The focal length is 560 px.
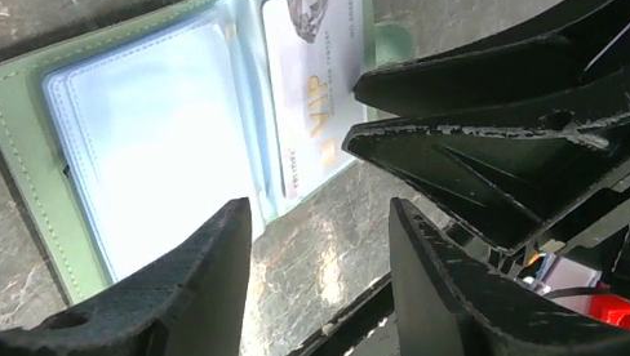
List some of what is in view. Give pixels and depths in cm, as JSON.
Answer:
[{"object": "card", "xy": [319, 74], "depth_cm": 22.7}]

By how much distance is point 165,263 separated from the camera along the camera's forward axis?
99 mm

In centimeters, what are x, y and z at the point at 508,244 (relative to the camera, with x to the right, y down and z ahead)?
(7.6, 2.6, 22.1)

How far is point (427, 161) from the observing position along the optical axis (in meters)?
0.217

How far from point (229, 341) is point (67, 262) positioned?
8.8cm

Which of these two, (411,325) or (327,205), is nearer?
(411,325)

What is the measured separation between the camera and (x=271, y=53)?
0.202 metres

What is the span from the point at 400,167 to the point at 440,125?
28mm

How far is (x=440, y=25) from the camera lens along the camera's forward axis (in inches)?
11.71

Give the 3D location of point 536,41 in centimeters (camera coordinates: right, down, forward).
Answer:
(8.4, -5.2, 20.7)

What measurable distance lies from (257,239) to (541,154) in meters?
0.121

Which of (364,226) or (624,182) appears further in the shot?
(364,226)

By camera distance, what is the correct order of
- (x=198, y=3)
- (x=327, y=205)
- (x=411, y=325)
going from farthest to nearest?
(x=327, y=205), (x=198, y=3), (x=411, y=325)

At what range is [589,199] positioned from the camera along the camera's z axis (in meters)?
0.206

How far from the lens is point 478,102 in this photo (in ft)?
0.754

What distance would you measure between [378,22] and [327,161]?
0.070 metres

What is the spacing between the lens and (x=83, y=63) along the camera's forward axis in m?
0.151

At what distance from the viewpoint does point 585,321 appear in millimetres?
68
